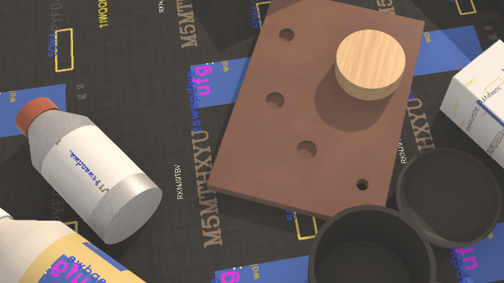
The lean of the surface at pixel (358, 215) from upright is 2 deg.
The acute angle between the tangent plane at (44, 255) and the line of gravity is 77 deg.
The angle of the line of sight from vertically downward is 25 deg.
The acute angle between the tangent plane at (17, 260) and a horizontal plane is 9 deg.
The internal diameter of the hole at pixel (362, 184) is 1 cm.
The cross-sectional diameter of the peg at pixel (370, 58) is 5 cm.
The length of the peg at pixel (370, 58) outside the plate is 2 cm.
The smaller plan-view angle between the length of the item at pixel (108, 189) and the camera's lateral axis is 45 deg.
